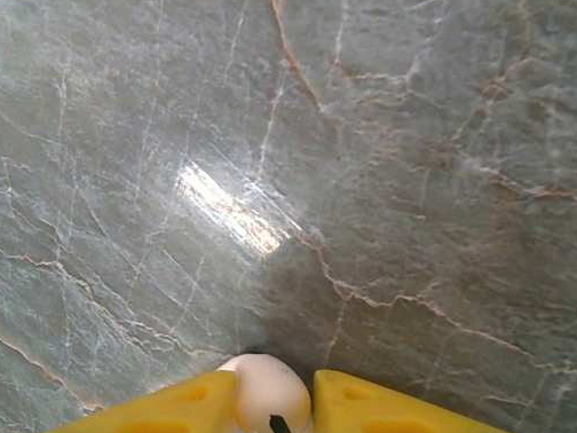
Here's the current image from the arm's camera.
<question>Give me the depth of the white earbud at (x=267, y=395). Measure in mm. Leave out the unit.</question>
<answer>84</answer>
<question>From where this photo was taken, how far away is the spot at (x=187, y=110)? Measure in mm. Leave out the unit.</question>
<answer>88</answer>
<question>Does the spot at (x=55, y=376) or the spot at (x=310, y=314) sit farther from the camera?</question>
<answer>spot at (x=55, y=376)</answer>
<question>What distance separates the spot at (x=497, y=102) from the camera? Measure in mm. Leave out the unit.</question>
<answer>68</answer>
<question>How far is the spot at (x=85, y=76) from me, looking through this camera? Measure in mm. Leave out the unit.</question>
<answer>95</answer>
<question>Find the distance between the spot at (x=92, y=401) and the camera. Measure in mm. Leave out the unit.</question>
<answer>122</answer>
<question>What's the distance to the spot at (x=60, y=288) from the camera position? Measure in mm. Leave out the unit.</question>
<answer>115</answer>
